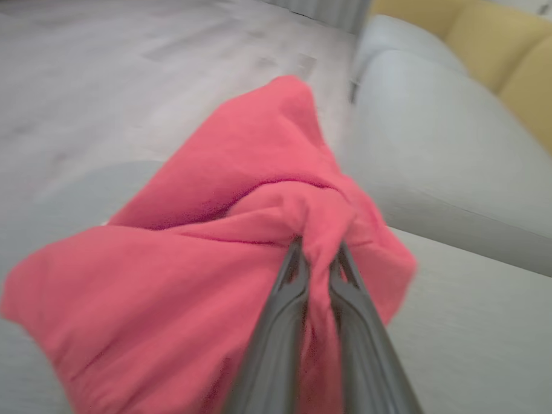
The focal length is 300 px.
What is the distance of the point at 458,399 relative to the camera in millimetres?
191

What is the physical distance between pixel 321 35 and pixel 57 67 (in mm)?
2152

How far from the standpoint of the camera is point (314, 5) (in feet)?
10.26

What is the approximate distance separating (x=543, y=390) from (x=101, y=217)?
0.40 m

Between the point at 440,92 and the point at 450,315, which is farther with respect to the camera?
the point at 440,92

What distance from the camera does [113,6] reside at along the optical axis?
192.1cm

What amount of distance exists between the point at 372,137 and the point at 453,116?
234 mm

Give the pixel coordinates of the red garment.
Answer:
[172,279]

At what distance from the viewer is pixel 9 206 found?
2.419 feet

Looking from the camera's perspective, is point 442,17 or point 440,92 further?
point 442,17

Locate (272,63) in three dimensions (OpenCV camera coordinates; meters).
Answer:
(-0.014, -0.851, 1.799)

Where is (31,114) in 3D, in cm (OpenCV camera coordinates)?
(-75.0, -28.5, 99.6)

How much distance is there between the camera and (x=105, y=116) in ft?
3.49

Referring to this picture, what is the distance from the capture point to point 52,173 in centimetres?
83.9

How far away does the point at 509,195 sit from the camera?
1.655 ft

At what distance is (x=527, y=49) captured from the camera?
117.3 cm

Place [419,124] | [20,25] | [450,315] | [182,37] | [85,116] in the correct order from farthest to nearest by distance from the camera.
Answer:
[182,37], [20,25], [85,116], [419,124], [450,315]

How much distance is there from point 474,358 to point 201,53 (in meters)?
1.82
